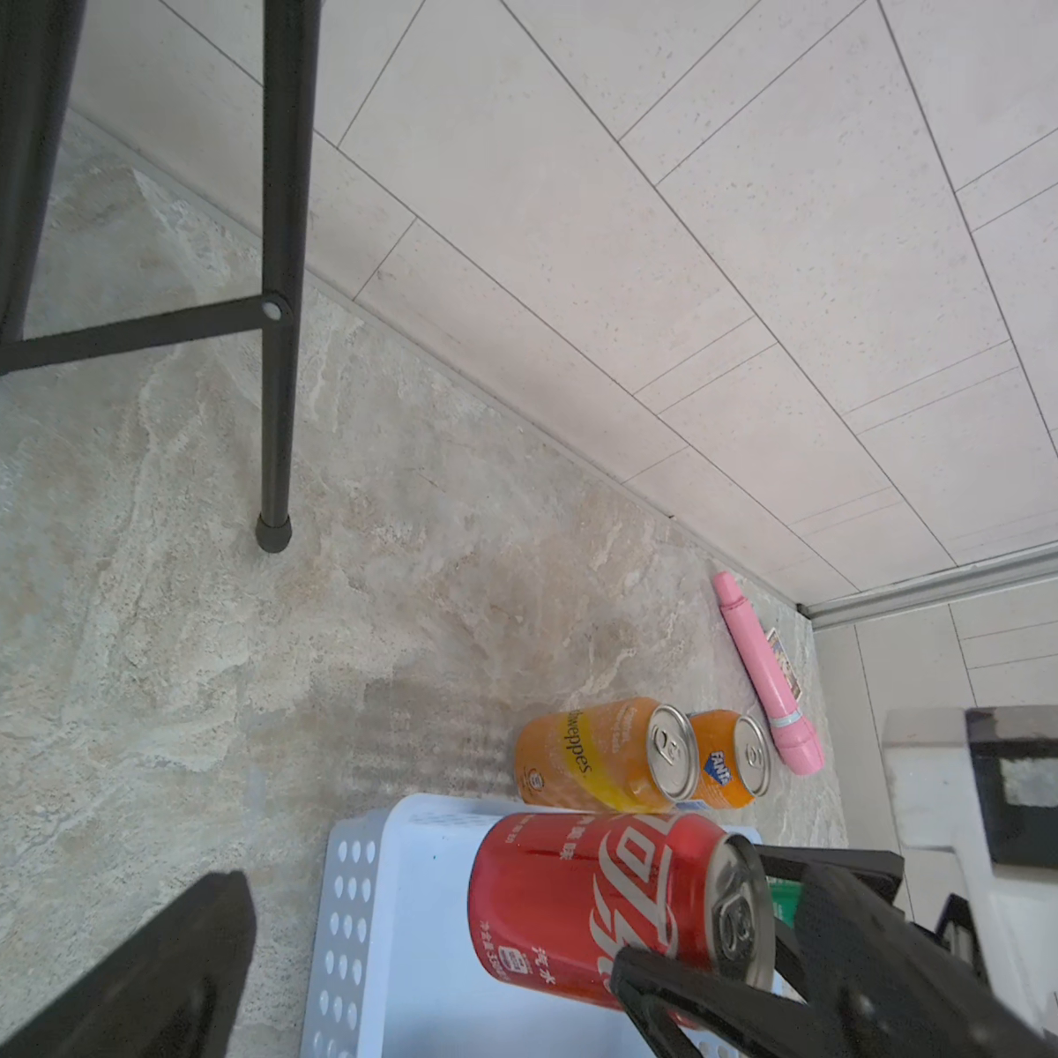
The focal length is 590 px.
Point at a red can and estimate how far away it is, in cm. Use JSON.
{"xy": [613, 906], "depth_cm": 22.0}
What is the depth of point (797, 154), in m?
0.353
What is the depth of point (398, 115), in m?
0.342
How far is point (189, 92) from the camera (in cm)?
33.3
